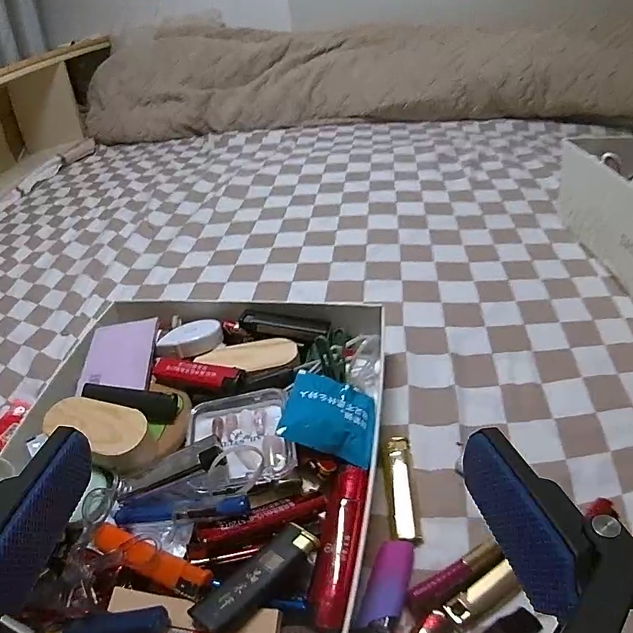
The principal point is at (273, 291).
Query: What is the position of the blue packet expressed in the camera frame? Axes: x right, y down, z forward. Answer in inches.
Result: (1.3, 2.9, 11.0)
